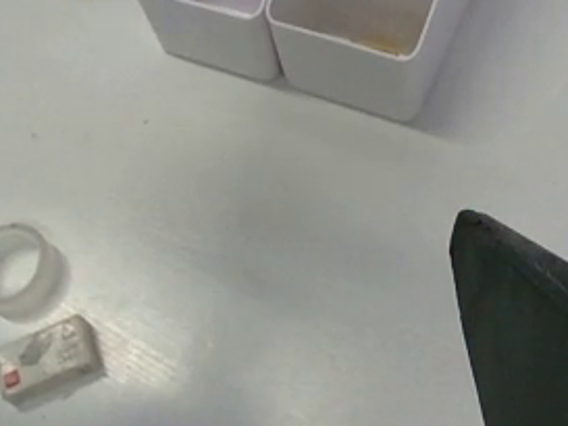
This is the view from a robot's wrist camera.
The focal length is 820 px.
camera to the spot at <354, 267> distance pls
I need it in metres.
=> Maybe 0.472 metres.
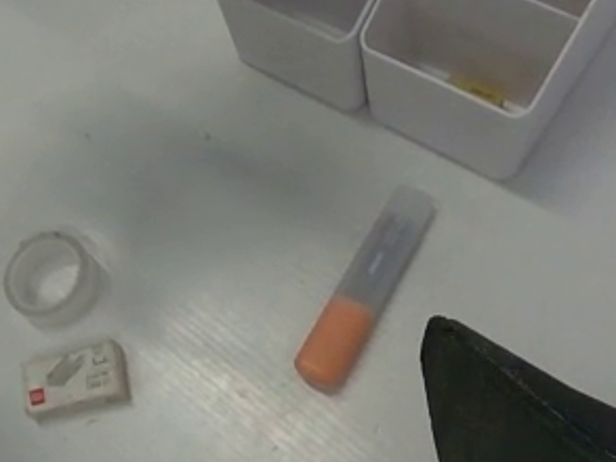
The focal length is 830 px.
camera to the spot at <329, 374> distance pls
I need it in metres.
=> Maybe 0.412 metres.
